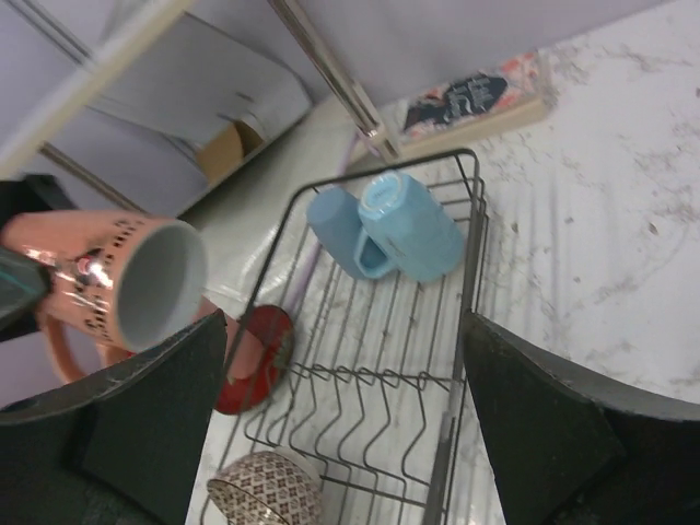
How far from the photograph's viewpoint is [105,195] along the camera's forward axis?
0.781 metres

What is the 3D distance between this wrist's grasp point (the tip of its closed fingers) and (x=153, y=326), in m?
0.124

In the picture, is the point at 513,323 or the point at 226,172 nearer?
the point at 513,323

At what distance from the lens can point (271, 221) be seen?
65.3cm

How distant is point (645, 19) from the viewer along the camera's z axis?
1.759 ft

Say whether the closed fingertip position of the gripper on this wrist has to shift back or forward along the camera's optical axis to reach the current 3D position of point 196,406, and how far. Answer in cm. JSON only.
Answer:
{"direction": "back", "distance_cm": 3.0}

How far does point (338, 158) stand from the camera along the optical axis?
63.4 centimetres

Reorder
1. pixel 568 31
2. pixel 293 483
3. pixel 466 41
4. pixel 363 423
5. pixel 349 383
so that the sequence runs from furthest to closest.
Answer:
1. pixel 466 41
2. pixel 568 31
3. pixel 349 383
4. pixel 363 423
5. pixel 293 483

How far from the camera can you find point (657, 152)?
0.432 metres

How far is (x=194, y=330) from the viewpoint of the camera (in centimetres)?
12.3

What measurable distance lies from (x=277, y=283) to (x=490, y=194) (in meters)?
0.324

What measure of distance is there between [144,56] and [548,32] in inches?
25.32

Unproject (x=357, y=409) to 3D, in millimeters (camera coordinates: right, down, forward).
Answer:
(10, 160, 468)

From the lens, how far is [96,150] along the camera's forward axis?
84.4 centimetres

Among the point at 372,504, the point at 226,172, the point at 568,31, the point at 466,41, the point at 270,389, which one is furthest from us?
the point at 226,172

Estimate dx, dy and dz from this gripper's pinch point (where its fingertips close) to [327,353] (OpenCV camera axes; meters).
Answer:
(-0.023, 0.092, 0.385)

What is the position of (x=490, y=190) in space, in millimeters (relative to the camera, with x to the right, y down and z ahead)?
(176, -90, 527)

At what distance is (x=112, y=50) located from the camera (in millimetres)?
500

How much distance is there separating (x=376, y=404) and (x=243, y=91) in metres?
0.642

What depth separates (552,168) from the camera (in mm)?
492

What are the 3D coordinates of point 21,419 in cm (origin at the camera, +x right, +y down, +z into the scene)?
(-4.8, 2.3, 6.3)

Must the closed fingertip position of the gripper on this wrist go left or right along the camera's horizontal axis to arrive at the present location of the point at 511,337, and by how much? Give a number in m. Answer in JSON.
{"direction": "right", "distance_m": 0.047}

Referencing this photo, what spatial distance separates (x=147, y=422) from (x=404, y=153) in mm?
588

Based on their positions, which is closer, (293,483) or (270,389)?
(293,483)

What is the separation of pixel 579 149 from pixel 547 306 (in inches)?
7.96

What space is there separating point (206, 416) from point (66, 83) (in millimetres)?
645

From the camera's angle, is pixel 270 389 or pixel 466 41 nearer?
pixel 270 389
